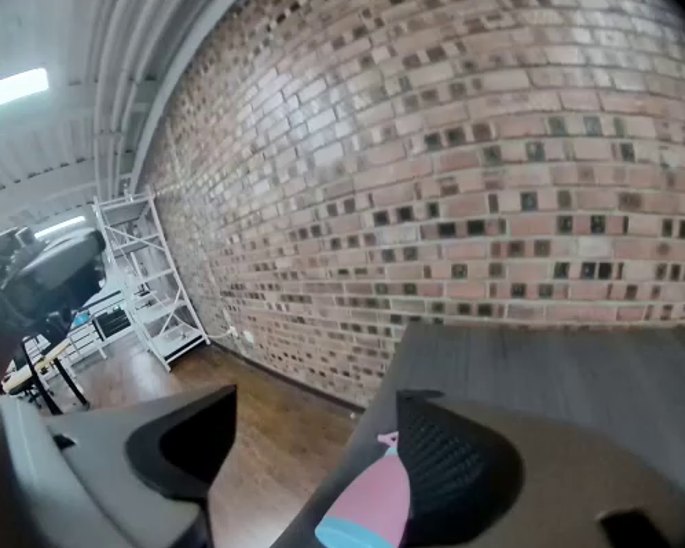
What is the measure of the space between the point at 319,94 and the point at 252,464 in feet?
5.547

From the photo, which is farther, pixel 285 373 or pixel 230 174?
pixel 285 373

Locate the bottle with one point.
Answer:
[372, 508]

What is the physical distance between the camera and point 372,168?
595 millimetres

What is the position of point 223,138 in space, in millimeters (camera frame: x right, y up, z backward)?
(-582, 703, -847)

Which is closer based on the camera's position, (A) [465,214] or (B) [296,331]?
(A) [465,214]

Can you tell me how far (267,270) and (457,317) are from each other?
86.7 cm

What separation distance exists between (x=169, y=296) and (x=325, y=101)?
304.7cm

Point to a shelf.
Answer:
(150, 278)

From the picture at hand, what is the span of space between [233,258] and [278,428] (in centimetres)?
109.2

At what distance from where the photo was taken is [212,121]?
2.770ft

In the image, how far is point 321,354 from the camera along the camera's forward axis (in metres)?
1.045

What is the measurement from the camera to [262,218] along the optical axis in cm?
90.4

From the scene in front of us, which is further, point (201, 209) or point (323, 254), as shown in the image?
point (201, 209)

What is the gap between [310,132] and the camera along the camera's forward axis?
0.640 metres

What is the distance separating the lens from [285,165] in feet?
2.424

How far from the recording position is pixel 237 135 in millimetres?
799

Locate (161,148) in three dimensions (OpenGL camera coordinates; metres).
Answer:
(-1.516, 1.131, -1.241)

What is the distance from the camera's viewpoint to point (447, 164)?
0.491 m
